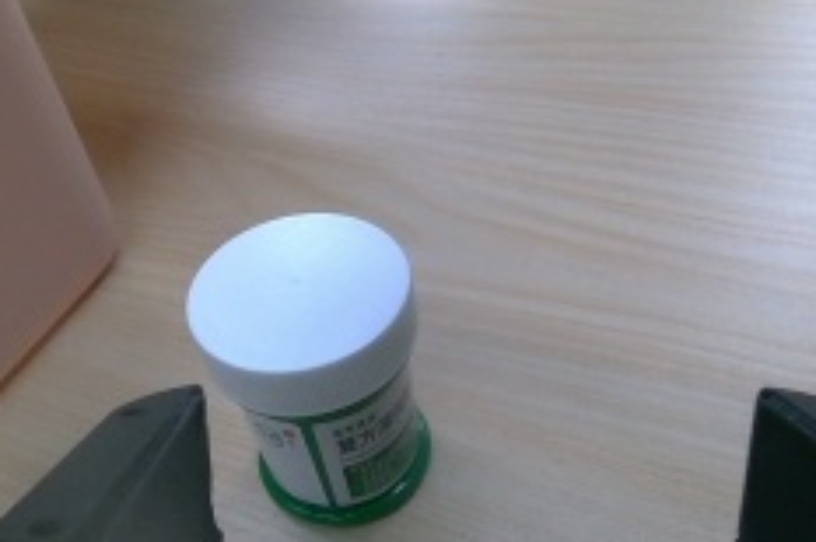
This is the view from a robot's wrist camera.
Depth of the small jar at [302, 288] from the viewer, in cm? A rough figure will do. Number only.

13

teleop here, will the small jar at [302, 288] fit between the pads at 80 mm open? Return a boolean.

True

